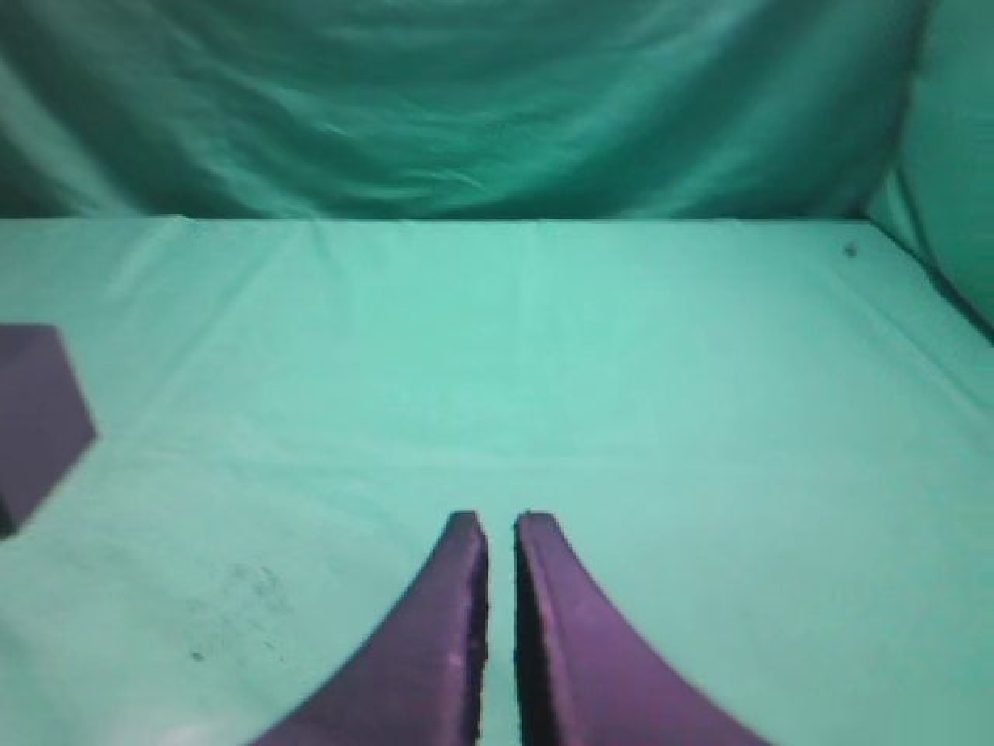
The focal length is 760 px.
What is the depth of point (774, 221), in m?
0.705
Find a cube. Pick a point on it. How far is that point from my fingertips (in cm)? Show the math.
Where the fingertips would meet: pixel (493, 504), depth ~ 12.1 cm
Cube: pixel (39, 409), depth ~ 40.7 cm
Ahead = object depth - fingertip depth = 40.7 - 12.1 = 28.6 cm
Right of the fingertips ~ -24.3 cm
Down from the fingertips ~ 0.9 cm
Straight-line distance = sqrt(ahead**2 + right**2 + down**2) = sqrt(28.6**2 + (-24.3)**2 + 0.9**2) = 37.5 cm
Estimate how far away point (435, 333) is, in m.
0.547
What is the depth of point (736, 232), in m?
0.676
